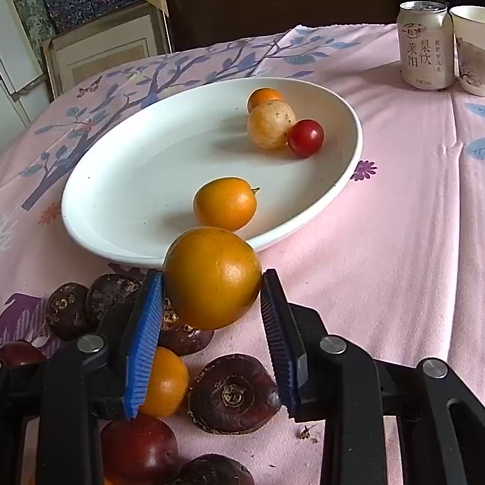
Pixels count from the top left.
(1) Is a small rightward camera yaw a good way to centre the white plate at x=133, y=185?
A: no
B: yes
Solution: A: no
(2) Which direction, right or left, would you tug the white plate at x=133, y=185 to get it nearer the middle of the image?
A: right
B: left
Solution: A: right
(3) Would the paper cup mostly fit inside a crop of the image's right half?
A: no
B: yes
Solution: B: yes
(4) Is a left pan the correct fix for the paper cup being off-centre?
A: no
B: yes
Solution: A: no
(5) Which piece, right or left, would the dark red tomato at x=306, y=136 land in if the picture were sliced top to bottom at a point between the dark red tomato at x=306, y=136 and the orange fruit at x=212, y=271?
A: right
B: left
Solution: A: right
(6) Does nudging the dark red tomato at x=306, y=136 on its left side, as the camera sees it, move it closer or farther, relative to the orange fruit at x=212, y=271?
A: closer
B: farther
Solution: B: farther
